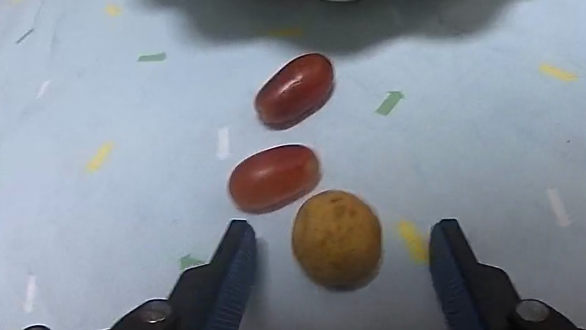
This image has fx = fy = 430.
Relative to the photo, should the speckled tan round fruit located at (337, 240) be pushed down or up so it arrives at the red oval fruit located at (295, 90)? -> Up.
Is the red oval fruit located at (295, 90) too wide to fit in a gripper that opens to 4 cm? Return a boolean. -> False
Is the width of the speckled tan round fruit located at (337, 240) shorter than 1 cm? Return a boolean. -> False
